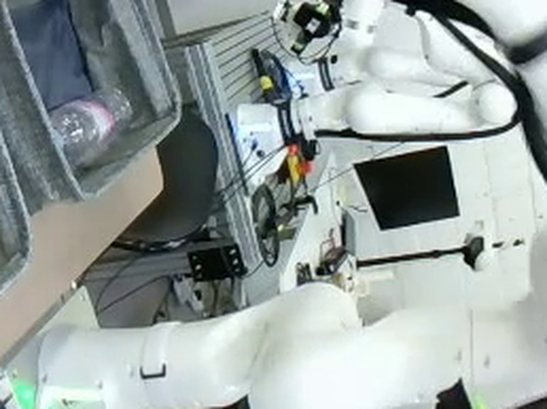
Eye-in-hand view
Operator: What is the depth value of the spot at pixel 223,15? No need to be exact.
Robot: Approximately 357 cm.
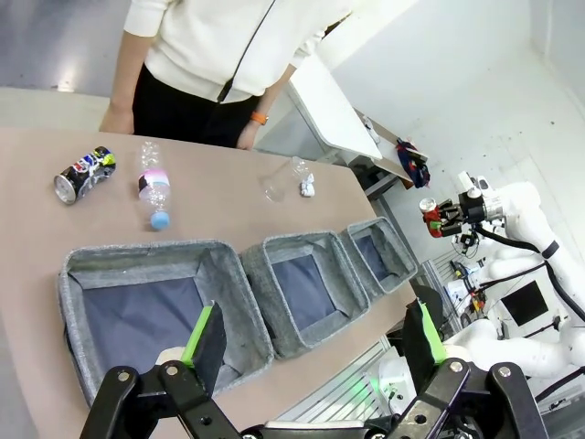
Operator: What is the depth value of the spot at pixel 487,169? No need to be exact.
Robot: Approximately 313 cm.
